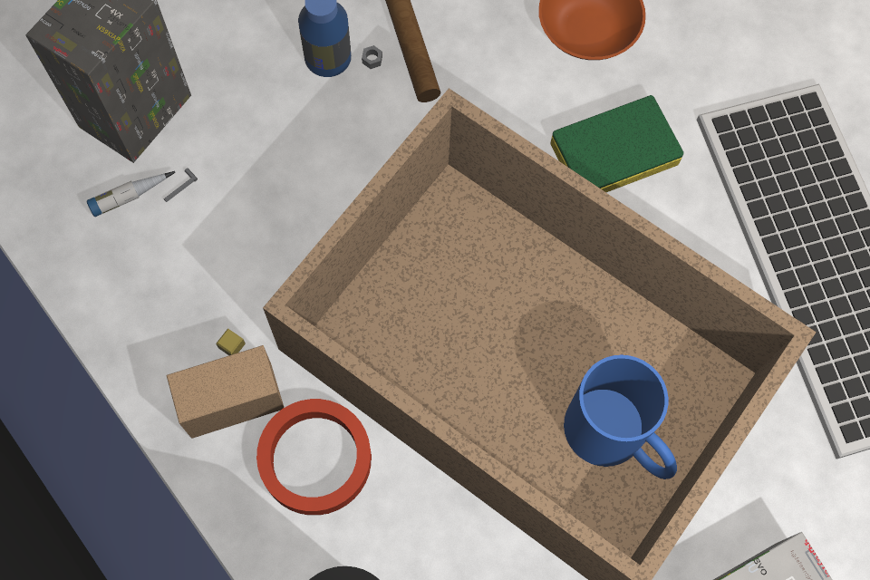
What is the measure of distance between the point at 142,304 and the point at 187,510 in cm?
20.0

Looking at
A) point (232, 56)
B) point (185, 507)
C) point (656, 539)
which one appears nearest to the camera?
point (656, 539)

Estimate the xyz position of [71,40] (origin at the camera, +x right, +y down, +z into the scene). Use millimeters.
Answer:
(-310, -213, 985)

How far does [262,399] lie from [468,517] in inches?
8.27

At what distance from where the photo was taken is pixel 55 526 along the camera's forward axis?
1794mm

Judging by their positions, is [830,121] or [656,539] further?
[830,121]

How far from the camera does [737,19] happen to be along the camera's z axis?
1.201 meters

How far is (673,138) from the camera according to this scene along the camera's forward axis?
112.5cm

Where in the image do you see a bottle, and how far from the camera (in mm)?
(324,37), 1104 mm

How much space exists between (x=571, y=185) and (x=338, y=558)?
383 mm

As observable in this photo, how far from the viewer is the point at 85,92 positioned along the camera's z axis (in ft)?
3.360

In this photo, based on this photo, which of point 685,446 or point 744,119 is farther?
point 744,119

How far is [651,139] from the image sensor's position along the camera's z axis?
112.5 centimetres

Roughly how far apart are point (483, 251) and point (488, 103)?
161mm

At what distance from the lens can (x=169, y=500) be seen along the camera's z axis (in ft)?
6.401

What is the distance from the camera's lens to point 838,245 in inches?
43.25

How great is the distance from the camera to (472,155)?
42.58 inches

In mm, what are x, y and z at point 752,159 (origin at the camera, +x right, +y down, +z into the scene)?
(310, -127, 1127)
